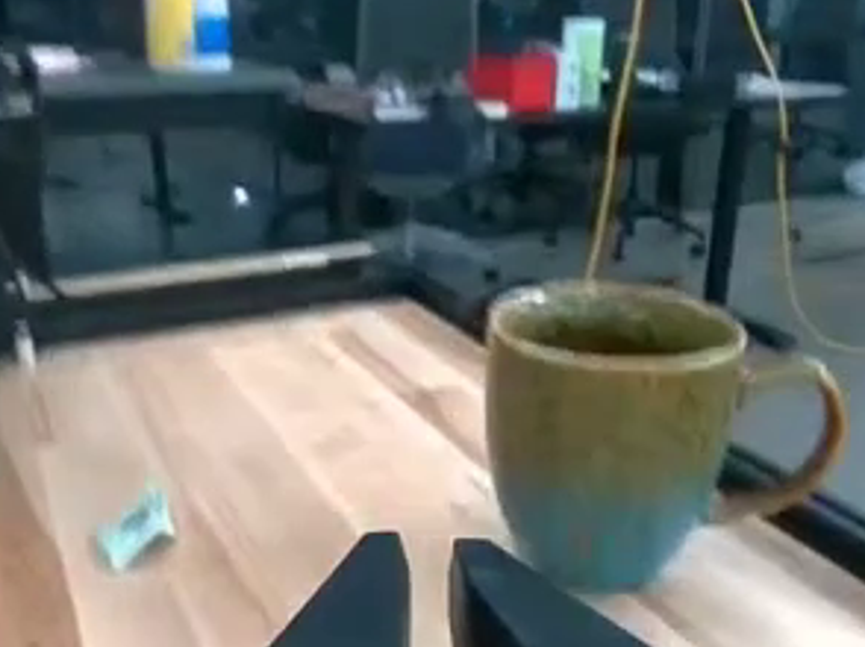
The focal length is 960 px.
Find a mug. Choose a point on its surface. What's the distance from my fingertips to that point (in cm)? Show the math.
Where the fingertips would meet: pixel (443, 572), depth ≈ 10.9 cm
Mug: pixel (622, 377), depth ≈ 35.0 cm
Ahead = object depth − fingertip depth = 35.0 − 10.9 = 24.1 cm
Right of the fingertips ≈ 8.9 cm
Down from the fingertips ≈ -3.0 cm
Total distance = √(ahead² + right² + down²) = √(24.1² + 8.9² + (-3.0)²) = 25.9 cm
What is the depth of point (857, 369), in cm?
297.0
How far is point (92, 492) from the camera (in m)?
0.500
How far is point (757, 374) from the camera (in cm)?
38.9
